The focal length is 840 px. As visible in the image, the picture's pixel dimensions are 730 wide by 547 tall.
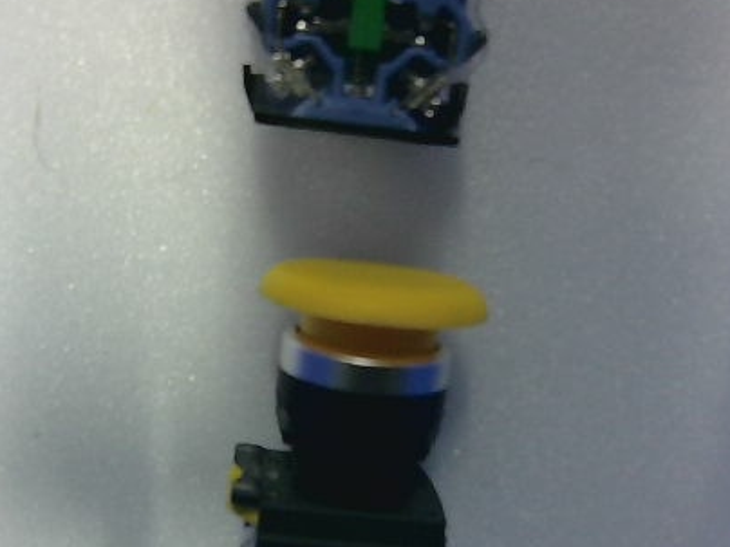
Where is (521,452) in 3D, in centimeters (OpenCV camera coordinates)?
(3.1, 3.6, 17.0)

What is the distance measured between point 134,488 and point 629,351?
102mm

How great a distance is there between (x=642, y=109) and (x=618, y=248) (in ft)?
0.086

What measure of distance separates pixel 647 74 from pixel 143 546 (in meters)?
0.134

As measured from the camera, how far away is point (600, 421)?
171 mm

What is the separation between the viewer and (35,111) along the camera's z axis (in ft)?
0.503

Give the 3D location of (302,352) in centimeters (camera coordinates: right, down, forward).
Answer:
(-1.0, 1.3, 13.8)

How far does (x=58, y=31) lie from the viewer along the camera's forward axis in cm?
15.2

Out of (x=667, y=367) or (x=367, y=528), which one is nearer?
(x=367, y=528)

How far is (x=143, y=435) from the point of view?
0.531 ft

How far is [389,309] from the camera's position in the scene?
0.137 m

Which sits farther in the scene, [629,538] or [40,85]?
[629,538]

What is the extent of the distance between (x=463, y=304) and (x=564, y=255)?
29mm

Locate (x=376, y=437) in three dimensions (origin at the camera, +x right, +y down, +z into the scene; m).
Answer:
(0.002, 0.027, 0.139)

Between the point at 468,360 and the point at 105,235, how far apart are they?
0.075 m

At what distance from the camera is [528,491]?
0.171 metres

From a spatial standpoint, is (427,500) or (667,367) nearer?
(427,500)

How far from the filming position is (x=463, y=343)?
0.547ft

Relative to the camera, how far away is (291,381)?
0.459ft

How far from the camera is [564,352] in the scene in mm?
169

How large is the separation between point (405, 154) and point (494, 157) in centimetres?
1.7
